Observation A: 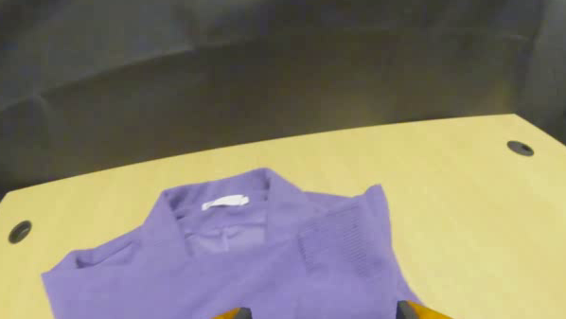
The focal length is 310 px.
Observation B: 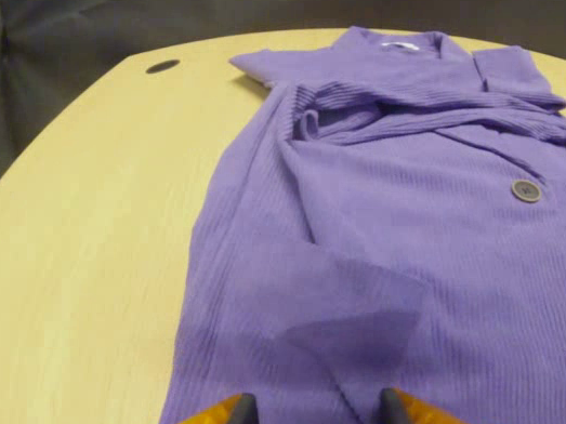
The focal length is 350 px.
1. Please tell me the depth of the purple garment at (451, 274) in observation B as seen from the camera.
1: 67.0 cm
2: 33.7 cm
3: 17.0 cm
3: 17.0 cm
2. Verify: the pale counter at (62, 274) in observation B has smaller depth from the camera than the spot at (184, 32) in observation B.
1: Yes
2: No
1: Yes
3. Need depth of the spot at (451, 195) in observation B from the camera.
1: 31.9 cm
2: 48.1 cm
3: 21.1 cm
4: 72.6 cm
3: 21.1 cm
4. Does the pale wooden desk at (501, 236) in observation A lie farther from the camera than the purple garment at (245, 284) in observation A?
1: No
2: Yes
2: Yes
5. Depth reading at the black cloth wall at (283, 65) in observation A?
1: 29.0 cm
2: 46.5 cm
2: 46.5 cm
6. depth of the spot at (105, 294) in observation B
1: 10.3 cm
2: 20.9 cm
2: 20.9 cm
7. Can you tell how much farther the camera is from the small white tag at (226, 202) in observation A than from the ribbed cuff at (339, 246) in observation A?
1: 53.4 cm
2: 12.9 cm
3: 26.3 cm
2: 12.9 cm
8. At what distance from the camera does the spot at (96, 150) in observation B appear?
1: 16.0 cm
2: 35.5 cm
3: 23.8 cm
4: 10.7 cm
2: 35.5 cm
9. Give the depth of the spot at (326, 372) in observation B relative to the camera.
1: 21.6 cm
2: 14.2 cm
2: 14.2 cm
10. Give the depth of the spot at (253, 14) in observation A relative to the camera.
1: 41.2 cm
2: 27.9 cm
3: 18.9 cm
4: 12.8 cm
1: 41.2 cm
